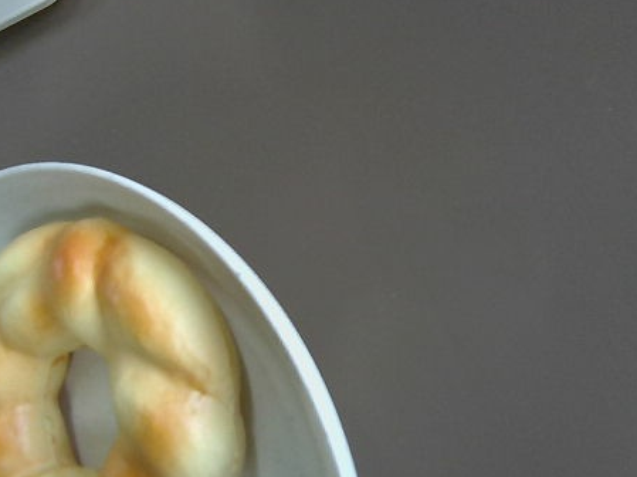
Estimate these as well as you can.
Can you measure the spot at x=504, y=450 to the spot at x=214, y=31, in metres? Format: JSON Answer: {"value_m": 0.236}
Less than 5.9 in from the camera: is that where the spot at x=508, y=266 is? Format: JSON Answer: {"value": false}
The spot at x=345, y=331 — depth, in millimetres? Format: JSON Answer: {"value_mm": 307}
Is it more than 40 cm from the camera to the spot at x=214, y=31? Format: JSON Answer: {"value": false}
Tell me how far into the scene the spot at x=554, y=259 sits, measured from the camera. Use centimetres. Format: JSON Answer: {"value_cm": 27.1}
